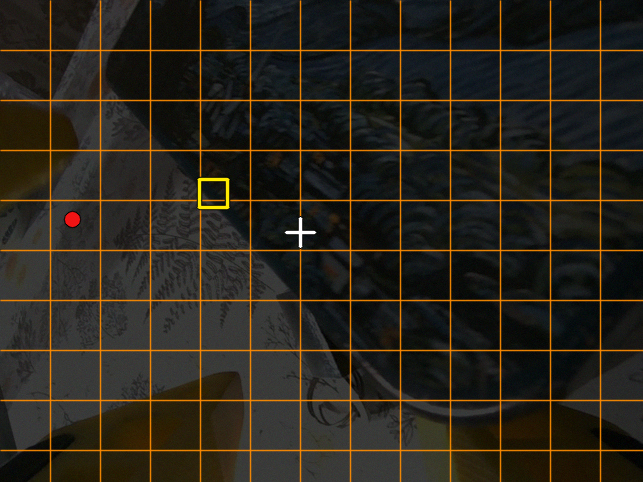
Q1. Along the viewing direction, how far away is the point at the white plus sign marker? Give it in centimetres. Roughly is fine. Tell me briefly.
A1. 6 centimeters from the camera.

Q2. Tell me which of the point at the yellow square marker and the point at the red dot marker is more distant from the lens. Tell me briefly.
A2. The point at the red dot marker is deeper.

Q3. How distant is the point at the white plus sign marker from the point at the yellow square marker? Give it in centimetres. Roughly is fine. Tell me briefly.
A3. approx 3 centimeters

